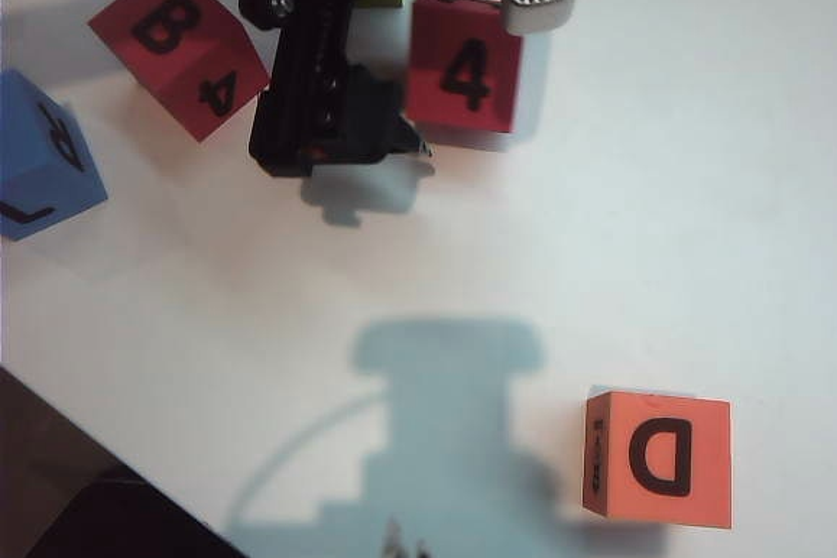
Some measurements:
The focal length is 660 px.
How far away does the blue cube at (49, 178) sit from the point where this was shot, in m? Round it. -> 0.30 metres
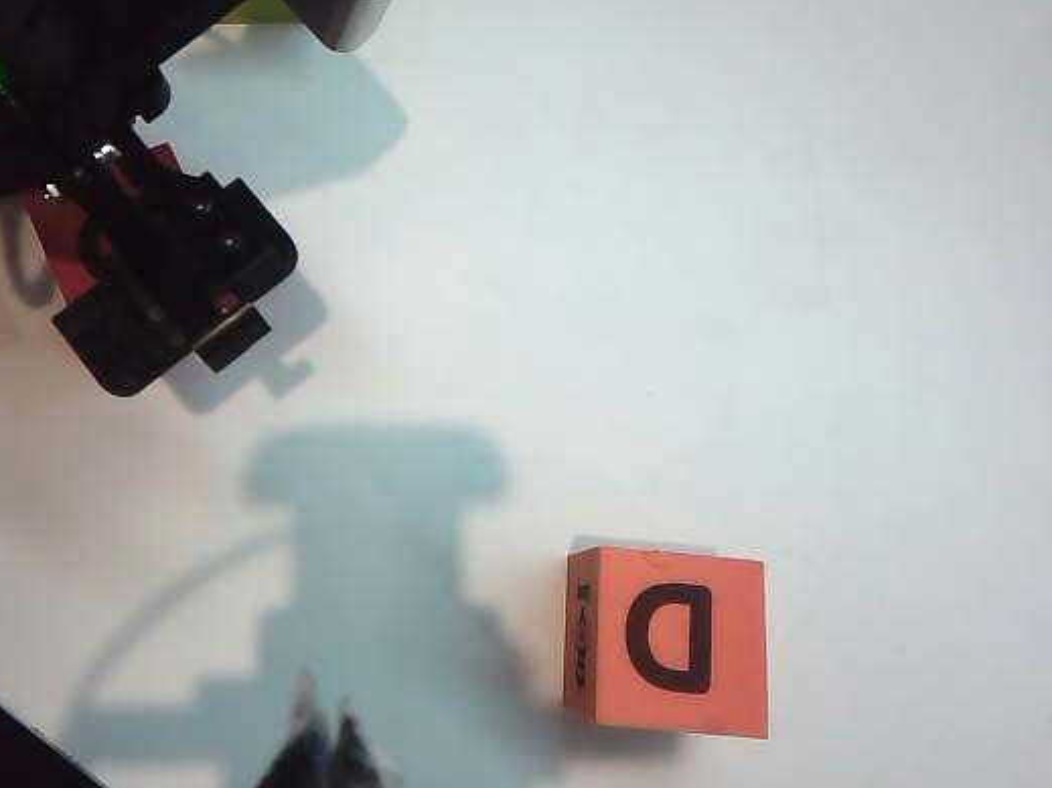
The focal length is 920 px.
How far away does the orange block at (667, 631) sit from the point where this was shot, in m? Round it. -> 0.27 metres
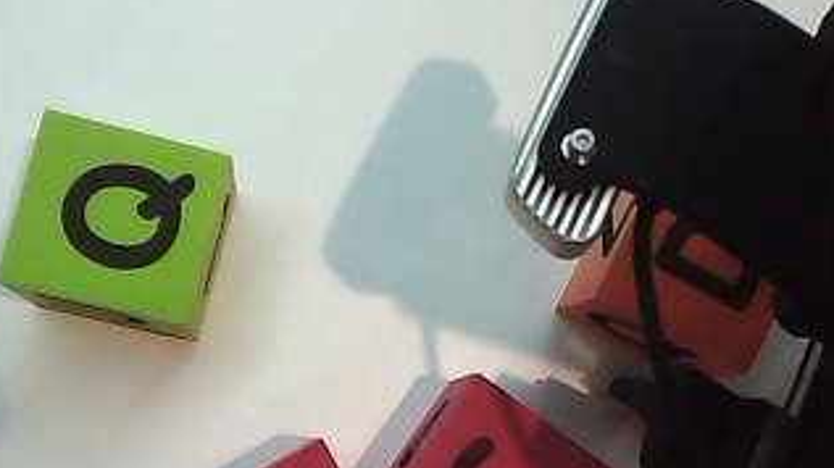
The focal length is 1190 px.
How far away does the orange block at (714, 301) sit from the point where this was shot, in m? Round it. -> 0.33 metres
